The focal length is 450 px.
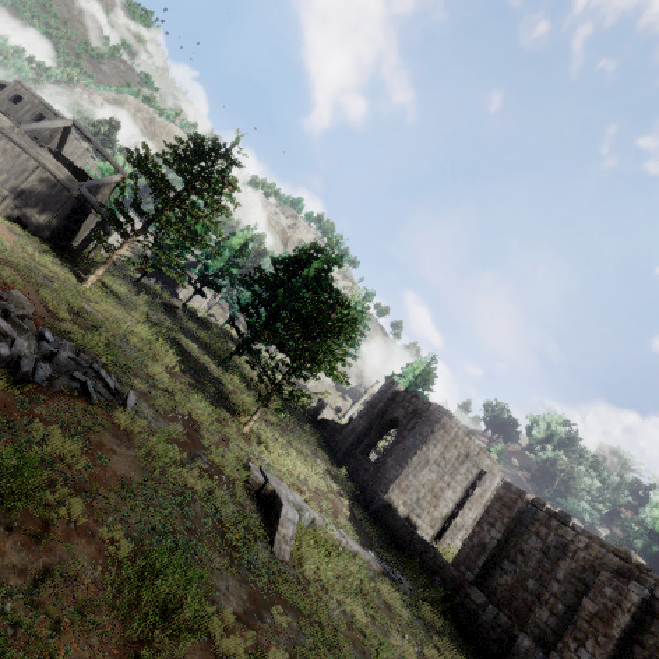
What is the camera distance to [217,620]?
894cm

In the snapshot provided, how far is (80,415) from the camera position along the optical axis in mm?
11083

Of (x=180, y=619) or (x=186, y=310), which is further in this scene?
(x=186, y=310)

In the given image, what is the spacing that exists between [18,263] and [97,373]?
6.70 m

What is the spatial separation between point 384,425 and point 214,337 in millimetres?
16749

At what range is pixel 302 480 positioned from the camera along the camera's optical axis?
2015 centimetres

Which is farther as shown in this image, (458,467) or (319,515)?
(458,467)

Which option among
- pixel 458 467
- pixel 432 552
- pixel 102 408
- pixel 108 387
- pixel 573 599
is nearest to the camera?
pixel 102 408

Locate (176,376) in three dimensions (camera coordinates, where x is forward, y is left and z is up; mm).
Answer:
(19917, 6928, -2043)

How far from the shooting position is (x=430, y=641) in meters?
14.7

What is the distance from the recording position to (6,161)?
23149mm

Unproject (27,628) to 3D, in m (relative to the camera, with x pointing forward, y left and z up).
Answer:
(6.27, 4.18, -4.09)

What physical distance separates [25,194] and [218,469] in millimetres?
20431

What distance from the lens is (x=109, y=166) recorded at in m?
40.5

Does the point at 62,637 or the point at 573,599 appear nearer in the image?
the point at 62,637

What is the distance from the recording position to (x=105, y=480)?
9917 millimetres

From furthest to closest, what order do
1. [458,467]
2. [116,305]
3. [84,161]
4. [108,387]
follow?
[84,161] → [458,467] → [116,305] → [108,387]

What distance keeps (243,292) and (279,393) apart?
114 feet

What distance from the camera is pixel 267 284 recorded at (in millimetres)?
29006

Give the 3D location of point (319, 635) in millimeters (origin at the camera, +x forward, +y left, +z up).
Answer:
(10962, 298, -6989)

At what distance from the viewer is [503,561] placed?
19.4 m

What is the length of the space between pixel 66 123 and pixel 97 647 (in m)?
31.0

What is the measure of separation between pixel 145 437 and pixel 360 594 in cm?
833
